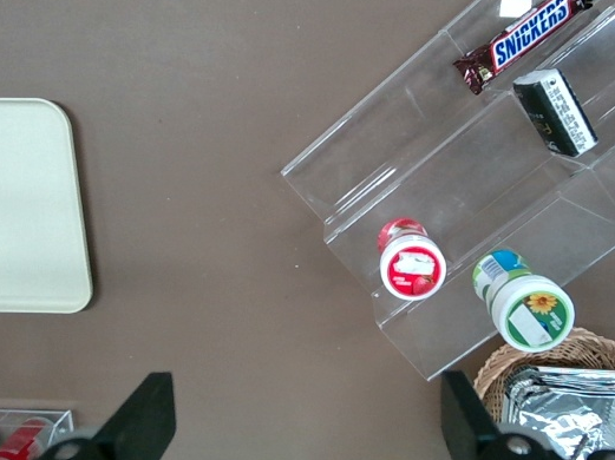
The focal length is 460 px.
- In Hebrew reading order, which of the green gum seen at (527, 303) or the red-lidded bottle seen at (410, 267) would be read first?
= the green gum
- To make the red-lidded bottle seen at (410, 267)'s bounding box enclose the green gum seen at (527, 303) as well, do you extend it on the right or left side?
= right
